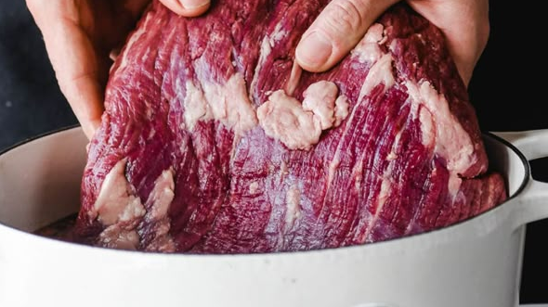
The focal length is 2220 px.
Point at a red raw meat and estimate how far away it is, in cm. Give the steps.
Location: (280, 121)
Endpoints: (92, 142), (473, 113)
Span in the image = √((473 - 92)² + (142 - 113)²) = 382 px
True span ≈ 21.0 cm
Depth = focal length · true span / span in the image = 2220 · 21.0 / 382 = 122.0 cm
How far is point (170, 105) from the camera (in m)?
1.242
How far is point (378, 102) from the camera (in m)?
1.204
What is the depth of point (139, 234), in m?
1.206
